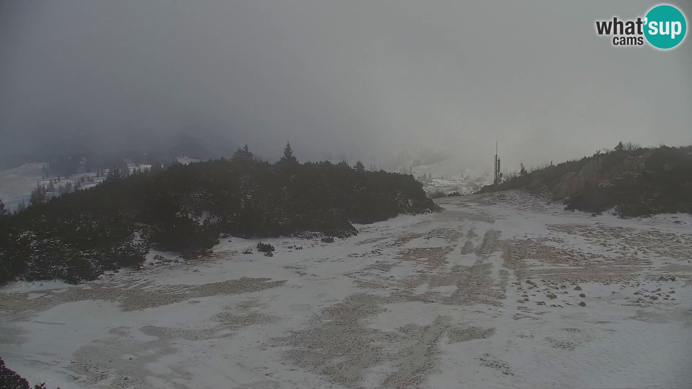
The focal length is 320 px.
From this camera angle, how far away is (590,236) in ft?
49.3

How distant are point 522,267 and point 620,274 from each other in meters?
2.72

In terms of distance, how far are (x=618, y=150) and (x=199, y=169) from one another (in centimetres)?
3034

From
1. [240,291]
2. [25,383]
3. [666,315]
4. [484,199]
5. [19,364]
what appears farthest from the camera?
[484,199]

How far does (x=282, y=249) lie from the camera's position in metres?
14.5

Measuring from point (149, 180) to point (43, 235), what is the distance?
15.9 feet

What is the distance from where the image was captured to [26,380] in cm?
454

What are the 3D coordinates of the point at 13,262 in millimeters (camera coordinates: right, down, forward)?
(-10070, 2069, 9828)

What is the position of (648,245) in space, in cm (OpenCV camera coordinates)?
(1242, 211, 1334)

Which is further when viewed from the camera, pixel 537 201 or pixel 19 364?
pixel 537 201

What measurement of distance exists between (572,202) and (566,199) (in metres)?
1.56

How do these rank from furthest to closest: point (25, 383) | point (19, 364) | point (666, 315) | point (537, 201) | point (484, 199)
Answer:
point (484, 199) → point (537, 201) → point (666, 315) → point (19, 364) → point (25, 383)

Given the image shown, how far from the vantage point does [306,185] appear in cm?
1952

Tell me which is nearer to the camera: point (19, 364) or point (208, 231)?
point (19, 364)

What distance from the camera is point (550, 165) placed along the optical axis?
1296 inches

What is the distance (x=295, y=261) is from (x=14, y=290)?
330 inches

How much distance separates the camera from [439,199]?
34.6 m

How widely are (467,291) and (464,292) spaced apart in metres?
0.10

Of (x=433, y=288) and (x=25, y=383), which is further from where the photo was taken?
(x=433, y=288)

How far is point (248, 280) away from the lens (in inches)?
424

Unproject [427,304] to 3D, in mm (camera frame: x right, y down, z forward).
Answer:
(2140, 2864, 8469)

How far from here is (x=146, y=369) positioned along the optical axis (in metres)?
5.53

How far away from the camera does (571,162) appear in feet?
99.2
